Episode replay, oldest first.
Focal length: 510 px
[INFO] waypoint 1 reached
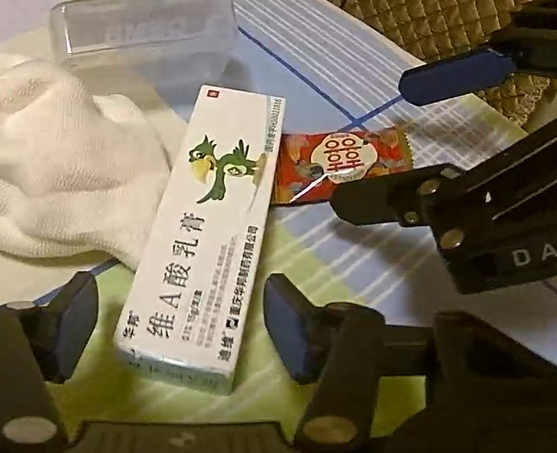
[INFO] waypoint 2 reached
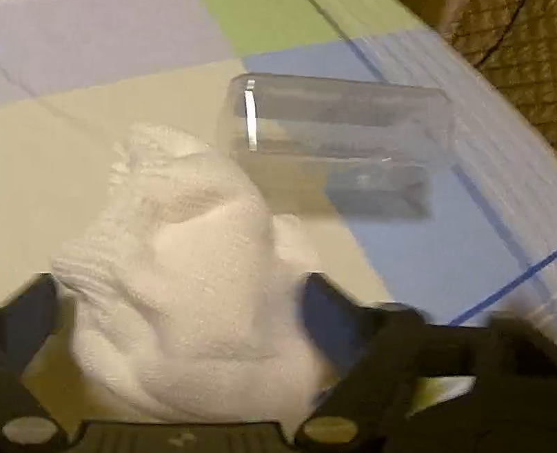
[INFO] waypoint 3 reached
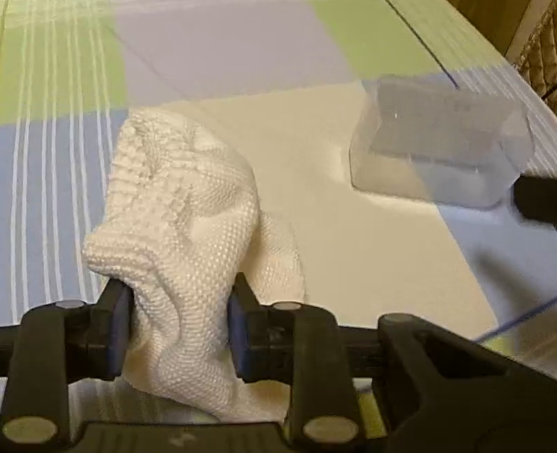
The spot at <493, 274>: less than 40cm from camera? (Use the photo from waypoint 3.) yes
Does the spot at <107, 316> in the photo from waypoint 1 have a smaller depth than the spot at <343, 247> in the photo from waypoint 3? yes
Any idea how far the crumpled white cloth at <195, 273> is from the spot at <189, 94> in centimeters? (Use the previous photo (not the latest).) about 13.3cm
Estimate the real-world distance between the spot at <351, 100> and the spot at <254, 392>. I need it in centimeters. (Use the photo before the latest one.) about 10.0cm
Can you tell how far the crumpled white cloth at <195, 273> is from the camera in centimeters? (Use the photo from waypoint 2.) about 13.2cm
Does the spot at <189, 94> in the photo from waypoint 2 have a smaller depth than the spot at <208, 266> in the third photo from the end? no
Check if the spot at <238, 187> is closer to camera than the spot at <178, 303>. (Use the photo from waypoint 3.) no
